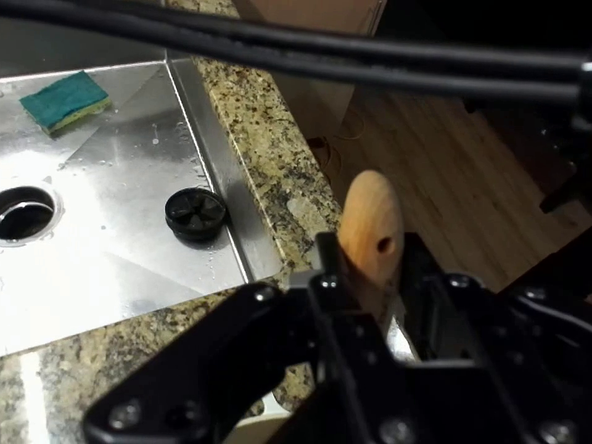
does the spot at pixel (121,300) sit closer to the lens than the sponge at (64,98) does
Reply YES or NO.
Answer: YES.
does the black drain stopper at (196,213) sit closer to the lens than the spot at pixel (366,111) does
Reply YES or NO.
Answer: YES.
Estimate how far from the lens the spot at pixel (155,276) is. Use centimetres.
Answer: 61 cm.
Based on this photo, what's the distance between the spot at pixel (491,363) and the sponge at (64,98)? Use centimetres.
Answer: 77 cm.
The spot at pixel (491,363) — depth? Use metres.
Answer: 0.09 m.
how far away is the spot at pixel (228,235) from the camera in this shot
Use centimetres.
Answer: 65 cm.
